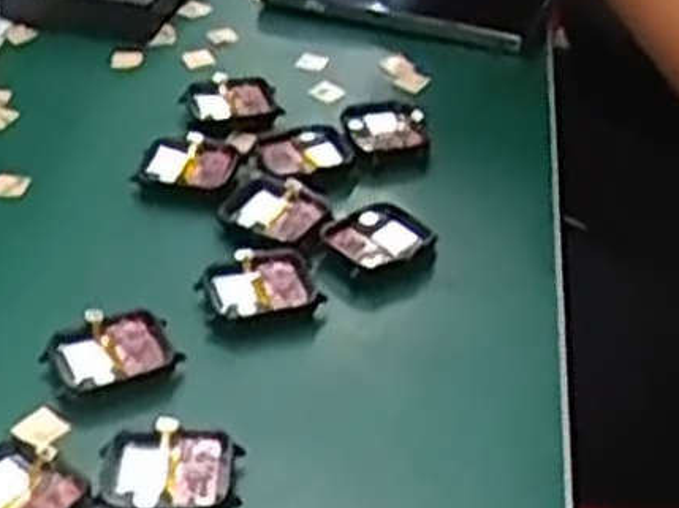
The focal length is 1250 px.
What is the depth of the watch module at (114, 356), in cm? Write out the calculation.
Edge pixels: (45, 362), (165, 330)
True size ≈ 4.7 cm
Size in pixels = √((165 - 45)² + (362 - 330)²) = 124 px
Depth = focal length × true size / size in pixels = 1250 × 4.7 / 124 = 47.4 cm
